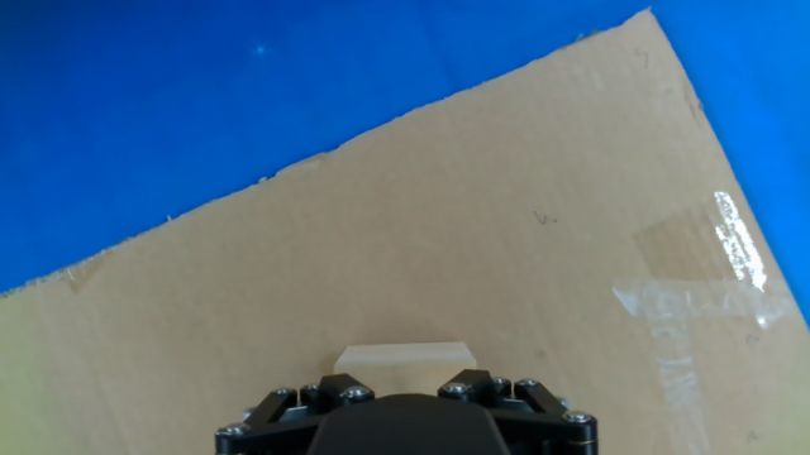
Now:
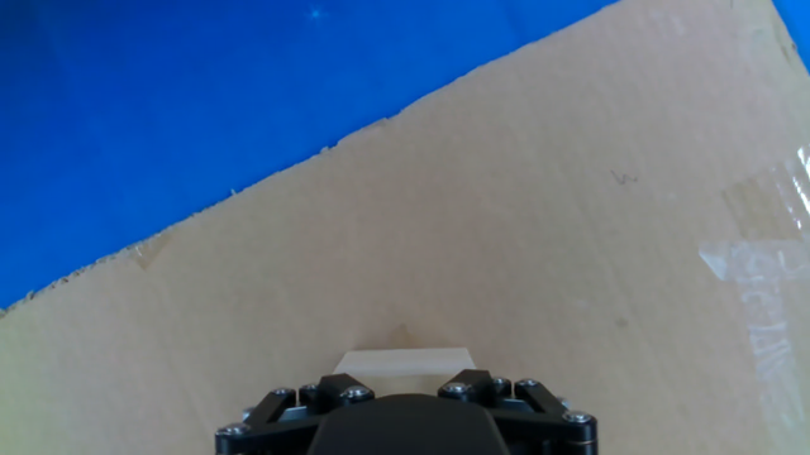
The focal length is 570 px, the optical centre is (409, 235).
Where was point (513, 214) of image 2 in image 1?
[443, 248]
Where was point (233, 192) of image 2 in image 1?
[169, 218]
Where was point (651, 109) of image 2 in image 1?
[571, 156]
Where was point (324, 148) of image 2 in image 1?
[262, 178]
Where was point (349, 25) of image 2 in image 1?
[293, 64]
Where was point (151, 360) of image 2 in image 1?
[76, 385]
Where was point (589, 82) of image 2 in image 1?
[516, 129]
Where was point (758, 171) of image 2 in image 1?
[667, 216]
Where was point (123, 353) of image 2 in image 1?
[48, 377]
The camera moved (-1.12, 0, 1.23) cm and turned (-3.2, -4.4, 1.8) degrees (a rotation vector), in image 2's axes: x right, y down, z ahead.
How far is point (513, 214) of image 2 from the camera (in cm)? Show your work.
In image 1: (443, 248)
Lens distortion: small
Corrected for the turn = (443, 248) rotated by (3.2, 4.4, -1.8) degrees = (487, 214)
Disparity in x = 487 - 513 = -26 px
Pixels from centre = 487 - 409 = 78 px
Depth = (focal length · move right - pixels from centre · move ahead) / disparity = (570 · (-1.12) - 78 · 1.23) / (-26) = (-638.4 - 95.94) / (-26) = -734.34 / (-26) = 28.2 cm
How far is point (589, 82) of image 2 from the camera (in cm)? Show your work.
In image 1: (516, 129)
Lens distortion: small
Corrected for the turn = (516, 129) rotated by (3.2, 4.4, -1.8) degrees = (560, 89)
Disparity in x = 560 - 589 = -29 px
Pixels from centre = 560 - 409 = 151 px
Depth = (focal length · move right - pixels from centre · move ahead) / disparity = (570 · (-1.12) - 151 · 1.23) / (-29) = (-638.4 - 185.73) / (-29) = -824.13 / (-29) = 28.4 cm
